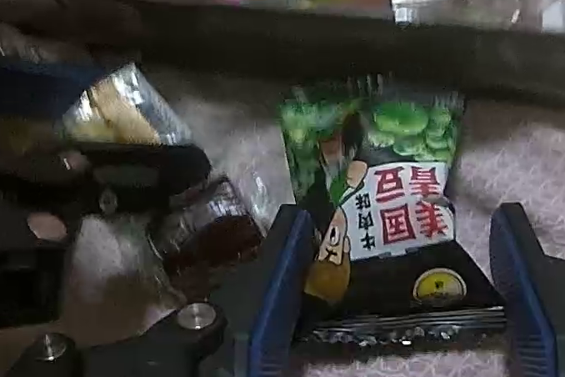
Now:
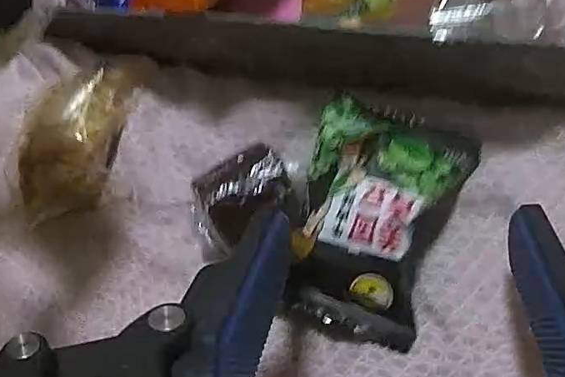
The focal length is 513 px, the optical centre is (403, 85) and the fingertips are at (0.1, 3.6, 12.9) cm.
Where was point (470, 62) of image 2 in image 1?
[438, 50]
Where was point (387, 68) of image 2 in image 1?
[344, 59]
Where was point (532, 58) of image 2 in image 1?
[508, 46]
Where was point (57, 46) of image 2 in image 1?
out of view
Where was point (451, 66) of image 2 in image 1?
[416, 55]
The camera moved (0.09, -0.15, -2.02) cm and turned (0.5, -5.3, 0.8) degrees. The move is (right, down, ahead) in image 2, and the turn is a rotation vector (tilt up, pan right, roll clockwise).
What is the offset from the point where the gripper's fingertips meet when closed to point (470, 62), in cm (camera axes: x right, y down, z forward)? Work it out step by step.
In image 1: (438, 50)
Lens distortion: too large to triangulate
Depth ≈ 15.6 cm
Right of the camera = (x − centre x) × depth ÷ focal length = (470 − 403) × 15.6 ÷ 513 = 2.0 cm
Down from the camera = (y − centre y) × depth ÷ focal length = (62 − 85) × 15.6 ÷ 513 = -0.7 cm
From the fingertips = (right, down, depth) − fingertips = (2.0, -0.7, 15.6) − (0.1, 3.6, 12.9) = (1.9, -4.3, 2.7) cm
Between the fingers? no
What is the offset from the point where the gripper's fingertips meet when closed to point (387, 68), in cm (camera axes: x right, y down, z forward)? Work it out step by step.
In image 1: (344, 59)
Lens distortion: small
With the camera's turn undone = (344, 59) rotated by (-0.5, 5.3, -0.8) degrees = (391, 64)
Shift in x = 391 − 387 = 4 px, too small to triangulate
Depth ≈ 16.8 cm
Right of the camera = (x − centre x) × depth ÷ focal length = (387 − 403) × 16.8 ÷ 513 = -0.5 cm
Down from the camera = (y − centre y) × depth ÷ focal length = (68 − 85) × 16.8 ÷ 513 = -0.6 cm
From the fingertips = (right, down, depth) − fingertips = (-0.5, -0.6, 16.8) − (0.1, 3.6, 12.9) = (-0.6, -4.2, 3.9) cm
Between the fingers? no
